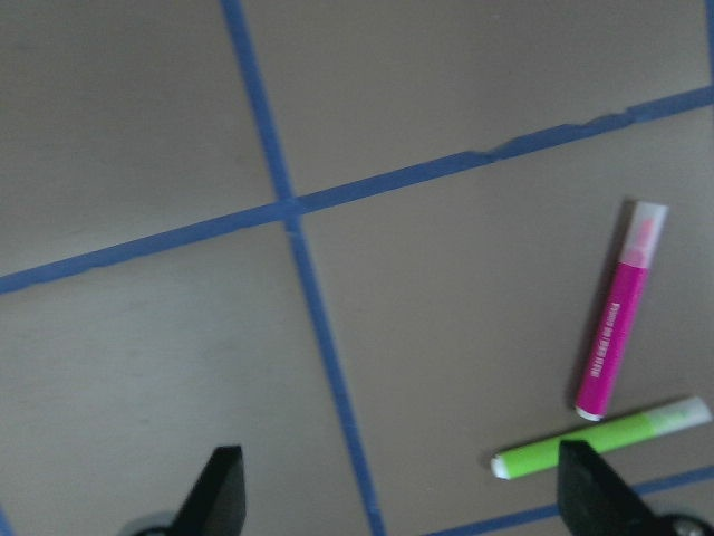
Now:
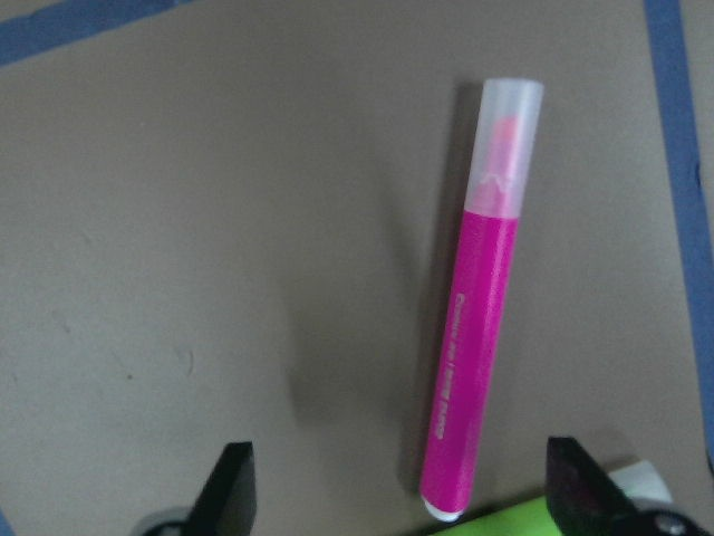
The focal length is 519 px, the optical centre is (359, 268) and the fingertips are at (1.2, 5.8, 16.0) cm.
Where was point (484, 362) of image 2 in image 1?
[623, 338]
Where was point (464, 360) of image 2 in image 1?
[615, 337]
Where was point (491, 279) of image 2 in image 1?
[632, 297]
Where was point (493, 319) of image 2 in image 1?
[630, 318]
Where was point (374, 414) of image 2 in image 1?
[555, 364]
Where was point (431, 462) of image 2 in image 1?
[587, 389]
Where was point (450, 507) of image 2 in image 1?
[595, 412]
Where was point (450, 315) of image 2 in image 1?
[605, 315]
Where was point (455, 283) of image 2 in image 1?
[611, 297]
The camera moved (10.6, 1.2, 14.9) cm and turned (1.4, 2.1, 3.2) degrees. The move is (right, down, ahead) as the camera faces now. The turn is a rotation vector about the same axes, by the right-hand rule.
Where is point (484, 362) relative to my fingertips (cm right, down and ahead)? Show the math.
In image 1: (623, 338)
Lens distortion: small
Without the rotation = (623, 338) rotated by (-1.4, -2.1, -3.2) degrees = (604, 335)
Disparity in x = 604 − 484 = 120 px
Pixels from centre = 604 − 359 = 245 px
Depth = (focal length × move right − pixels from centre × move ahead) ÷ disparity = (519 × 10.6 − 245 × 14.9) ÷ 120 = (5501.4 − 3650.5) ÷ 120 = 1850.9 ÷ 120 = 15.4 cm
Right of the camera = (x − centre x) × depth ÷ focal length = (484 − 359) × 15.4 ÷ 519 = 3.7 cm
Down from the camera = (y − centre y) × depth ÷ focal length = (362 − 268) × 15.4 ÷ 519 = 2.8 cm
From the fingertips = (right, down, depth) − fingertips = (3.7, 2.8, 15.4) − (1.2, 5.8, 16.0) = (2.5, -3.0, -0.6) cm
Between the fingers? no
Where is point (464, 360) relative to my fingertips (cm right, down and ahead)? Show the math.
In image 1: (615, 337)
Lens distortion: small
Without the rotation = (615, 337) rotated by (-1.4, -2.1, -3.2) degrees = (596, 335)
Disparity in x = 596 − 464 = 132 px
Pixels from centre = 596 − 359 = 237 px
Depth = (focal length × move right − pixels from centre × move ahead) ÷ disparity = (519 × 10.6 − 237 × 14.9) ÷ 132 = (5501.4 − 3531.3) ÷ 132 = 1970.1 ÷ 132 = 14.9 cm
Right of the camera = (x − centre x) × depth ÷ focal length = (464 − 359) × 14.9 ÷ 519 = 3.0 cm
Down from the camera = (y − centre y) × depth ÷ focal length = (360 − 268) × 14.9 ÷ 519 = 2.6 cm
From the fingertips = (right, down, depth) − fingertips = (3.0, 2.6, 14.9) − (1.2, 5.8, 16.0) = (1.8, -3.2, -1.1) cm
Between the fingers? no
